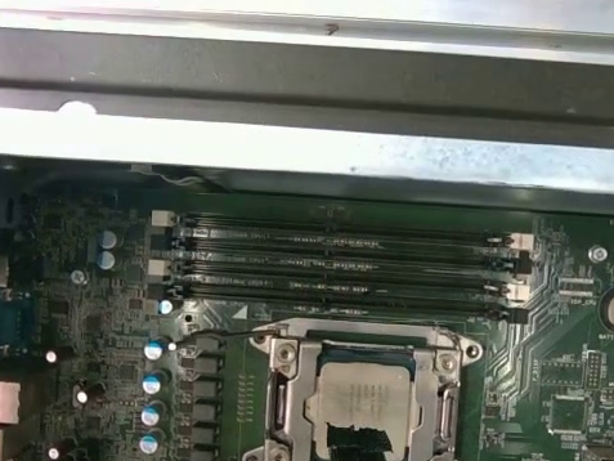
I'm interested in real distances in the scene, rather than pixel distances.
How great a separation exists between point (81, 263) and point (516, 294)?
0.630 feet

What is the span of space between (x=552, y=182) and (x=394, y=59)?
0.098 ft

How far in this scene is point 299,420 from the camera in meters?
0.22

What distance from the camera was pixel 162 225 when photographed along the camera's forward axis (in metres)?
0.21

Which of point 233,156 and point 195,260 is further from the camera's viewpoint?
point 195,260

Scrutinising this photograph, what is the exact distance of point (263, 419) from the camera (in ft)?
0.75

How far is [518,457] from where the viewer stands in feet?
0.73

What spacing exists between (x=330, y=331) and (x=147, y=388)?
0.08 m

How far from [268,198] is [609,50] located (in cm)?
18.5

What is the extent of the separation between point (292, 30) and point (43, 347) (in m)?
0.19

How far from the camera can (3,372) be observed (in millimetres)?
212

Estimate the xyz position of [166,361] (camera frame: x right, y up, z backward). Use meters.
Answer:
(-0.063, -0.059, -0.230)

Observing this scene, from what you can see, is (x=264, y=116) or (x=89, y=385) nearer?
(x=264, y=116)

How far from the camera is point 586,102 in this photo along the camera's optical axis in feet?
0.24

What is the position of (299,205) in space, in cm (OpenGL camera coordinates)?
(-0.3, 1.1, -22.8)

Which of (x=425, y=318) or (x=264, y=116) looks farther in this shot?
(x=425, y=318)

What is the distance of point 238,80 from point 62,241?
0.619 feet

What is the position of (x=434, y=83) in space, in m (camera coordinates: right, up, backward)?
(0.019, 0.022, -0.075)

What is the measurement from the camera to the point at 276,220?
228mm

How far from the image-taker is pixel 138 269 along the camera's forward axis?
231 millimetres

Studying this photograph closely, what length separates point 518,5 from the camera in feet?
0.82
